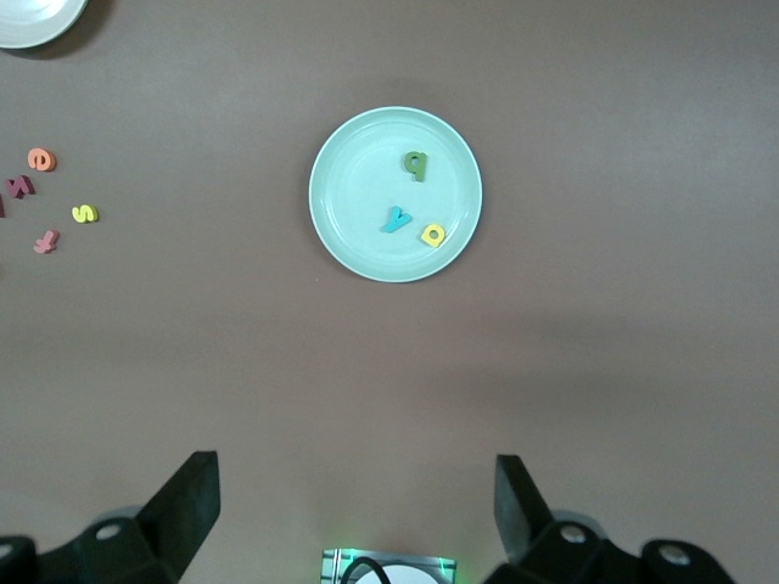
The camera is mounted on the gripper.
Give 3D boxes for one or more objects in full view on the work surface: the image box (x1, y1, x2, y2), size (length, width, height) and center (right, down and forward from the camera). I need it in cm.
- light turquoise plate: [309, 107, 482, 282]; [19.5, 19.4, 1.9]; [0.8, -11.2, 55.7] cm

